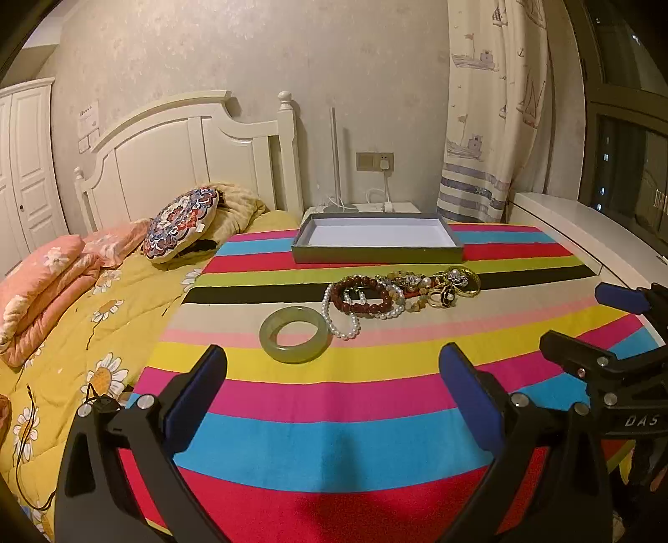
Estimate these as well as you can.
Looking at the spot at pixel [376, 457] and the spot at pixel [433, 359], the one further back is the spot at pixel [433, 359].
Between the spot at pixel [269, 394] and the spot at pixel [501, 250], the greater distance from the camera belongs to the spot at pixel [501, 250].
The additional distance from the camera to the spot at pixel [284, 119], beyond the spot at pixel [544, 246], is 20 in.
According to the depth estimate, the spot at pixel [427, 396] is 8 in from the camera.
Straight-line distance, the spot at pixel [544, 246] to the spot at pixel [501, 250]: 6 in.
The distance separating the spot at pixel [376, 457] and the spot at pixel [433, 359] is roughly 5 in.
